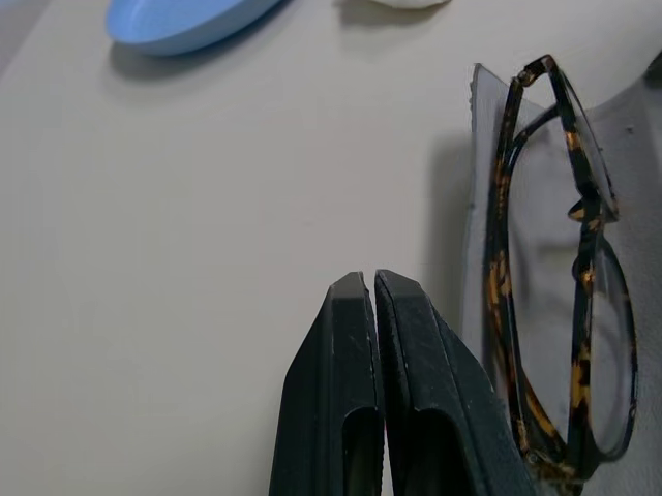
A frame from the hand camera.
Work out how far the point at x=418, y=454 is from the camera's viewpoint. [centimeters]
6.3 centimeters.

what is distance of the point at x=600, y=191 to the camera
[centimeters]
13.5 centimeters.

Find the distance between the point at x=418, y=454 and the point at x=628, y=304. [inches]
3.9 inches.

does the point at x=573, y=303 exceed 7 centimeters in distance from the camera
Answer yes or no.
Yes.

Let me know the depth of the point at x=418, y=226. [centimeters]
16.2 centimeters.

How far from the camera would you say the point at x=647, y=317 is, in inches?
4.8 inches.

